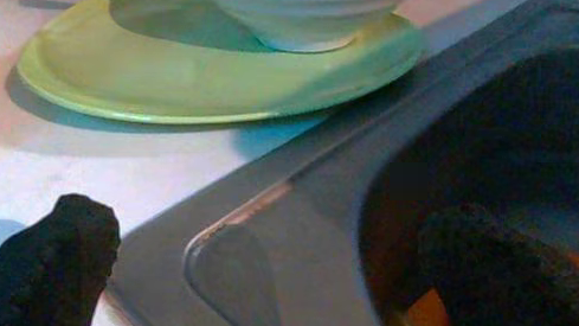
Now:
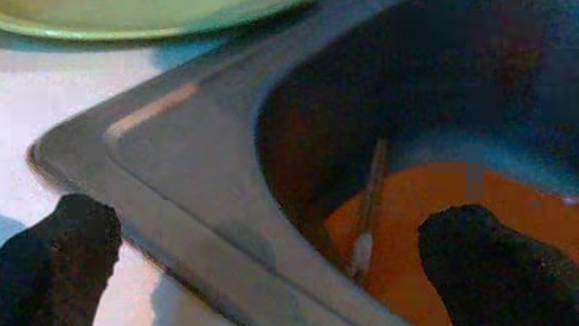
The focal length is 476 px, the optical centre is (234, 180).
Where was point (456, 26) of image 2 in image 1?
[564, 96]
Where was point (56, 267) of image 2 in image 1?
on the gripper
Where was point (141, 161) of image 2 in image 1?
[228, 289]
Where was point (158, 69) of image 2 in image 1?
[244, 157]
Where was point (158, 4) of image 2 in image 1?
[236, 76]
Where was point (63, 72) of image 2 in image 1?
[135, 159]
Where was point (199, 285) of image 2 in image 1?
out of view
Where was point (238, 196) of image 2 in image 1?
out of view
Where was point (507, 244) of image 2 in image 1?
on the gripper
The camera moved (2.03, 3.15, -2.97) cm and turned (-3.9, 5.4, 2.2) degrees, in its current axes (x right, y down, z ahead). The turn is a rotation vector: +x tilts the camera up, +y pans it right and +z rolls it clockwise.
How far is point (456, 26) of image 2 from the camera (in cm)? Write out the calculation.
Same point in image 1: (564, 96)
Lens distortion: too large to triangulate
Depth by eye ≈ 37.2 cm
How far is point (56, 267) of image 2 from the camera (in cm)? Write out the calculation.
Same point in image 1: it moves with the camera, so can't triangulate
Depth by eye ≈ 7.3 cm
